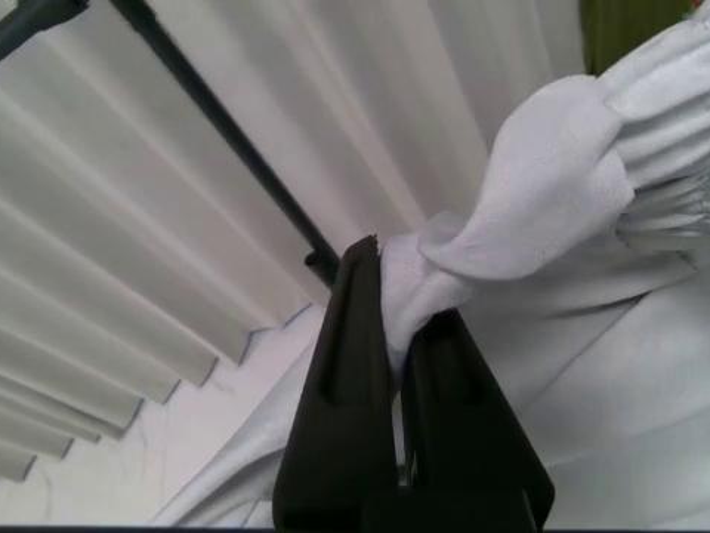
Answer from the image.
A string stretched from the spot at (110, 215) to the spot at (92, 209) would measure 43 millimetres.
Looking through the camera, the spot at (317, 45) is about 1016 millimetres away.
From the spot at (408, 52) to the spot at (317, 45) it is 217 millimetres.
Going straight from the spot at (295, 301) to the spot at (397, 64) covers 801 millimetres.
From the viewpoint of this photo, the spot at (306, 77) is 1080 millimetres away.
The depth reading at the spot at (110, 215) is 1196 millimetres.
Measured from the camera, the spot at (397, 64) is 1107 millimetres away.
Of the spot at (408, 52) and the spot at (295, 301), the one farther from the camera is the spot at (295, 301).
